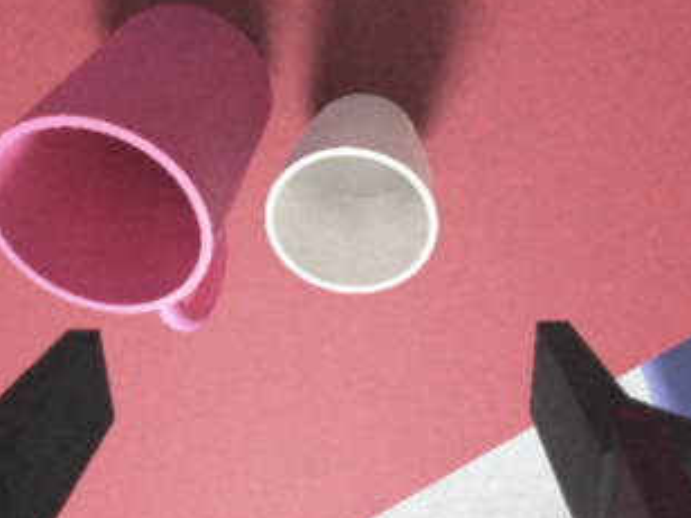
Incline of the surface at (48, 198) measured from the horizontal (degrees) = 90 degrees
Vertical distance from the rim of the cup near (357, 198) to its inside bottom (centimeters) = 6 cm
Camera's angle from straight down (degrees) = 37 degrees
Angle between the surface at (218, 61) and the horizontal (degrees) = 90 degrees
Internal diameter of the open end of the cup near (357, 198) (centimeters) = 6 cm
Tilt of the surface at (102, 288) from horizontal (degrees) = 90 degrees
